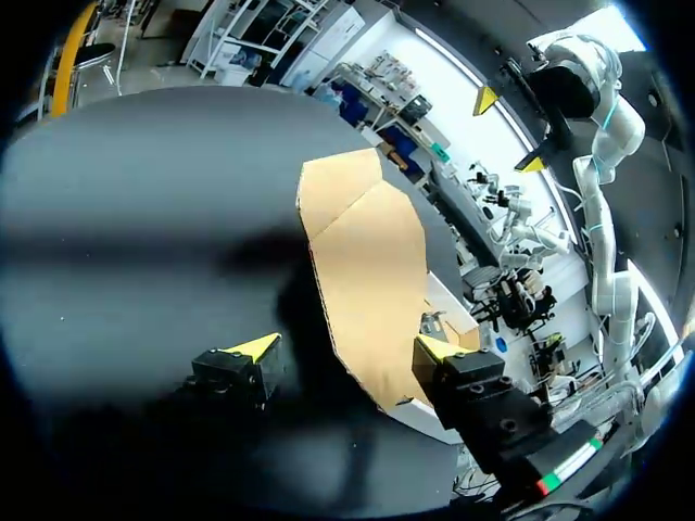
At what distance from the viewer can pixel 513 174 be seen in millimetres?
3776

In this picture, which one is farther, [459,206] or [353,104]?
[353,104]

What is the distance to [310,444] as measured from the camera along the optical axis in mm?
119

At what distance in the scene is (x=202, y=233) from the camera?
0.161 meters

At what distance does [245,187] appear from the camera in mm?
223

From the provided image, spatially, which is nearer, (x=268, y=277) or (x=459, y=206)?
(x=268, y=277)

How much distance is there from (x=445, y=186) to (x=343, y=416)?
1.558m

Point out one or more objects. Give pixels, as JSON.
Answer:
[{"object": "lid", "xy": [365, 251]}]

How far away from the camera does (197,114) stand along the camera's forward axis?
9.04 inches

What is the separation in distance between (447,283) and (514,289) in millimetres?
1944

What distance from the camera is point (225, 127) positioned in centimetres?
25.6

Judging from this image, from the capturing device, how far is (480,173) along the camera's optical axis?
6.079ft

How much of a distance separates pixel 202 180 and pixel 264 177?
8.1 cm

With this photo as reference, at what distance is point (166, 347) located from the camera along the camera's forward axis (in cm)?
9.9

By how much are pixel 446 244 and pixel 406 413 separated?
0.511 m

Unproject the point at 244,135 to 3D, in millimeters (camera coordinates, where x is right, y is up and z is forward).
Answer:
(-151, 173, 275)

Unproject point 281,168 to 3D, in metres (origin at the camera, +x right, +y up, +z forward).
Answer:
(-0.092, 0.117, 0.287)

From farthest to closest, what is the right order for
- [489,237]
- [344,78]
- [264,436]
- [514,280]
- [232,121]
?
[344,78] → [514,280] → [489,237] → [232,121] → [264,436]
